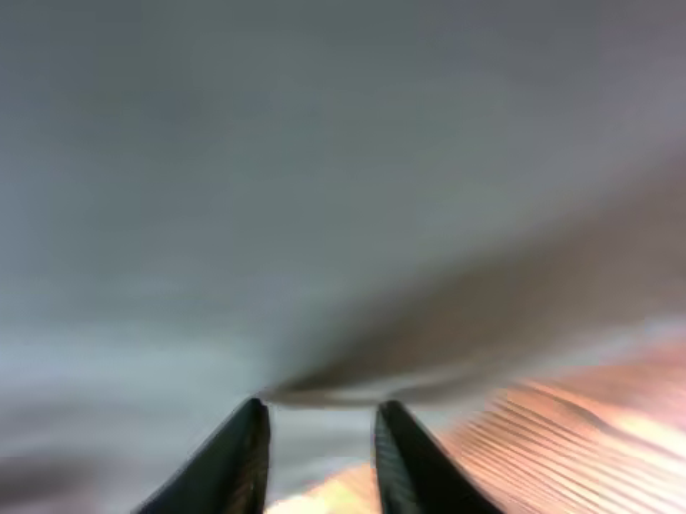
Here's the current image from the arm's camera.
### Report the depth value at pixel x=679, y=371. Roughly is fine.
~23 cm

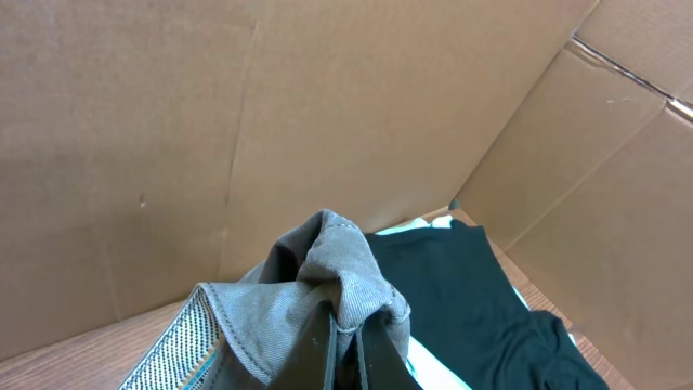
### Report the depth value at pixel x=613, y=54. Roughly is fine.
~66 cm

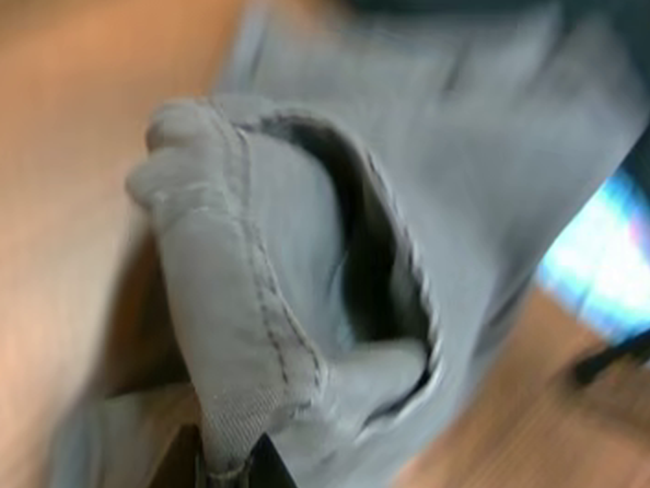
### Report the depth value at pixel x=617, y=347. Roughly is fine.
~27 cm

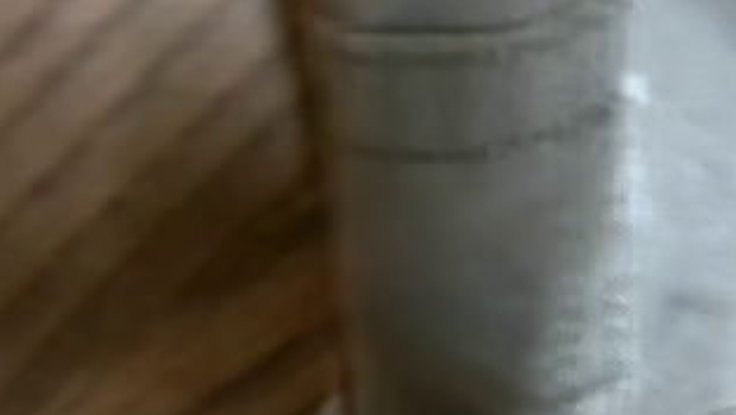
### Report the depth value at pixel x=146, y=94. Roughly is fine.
~10 cm

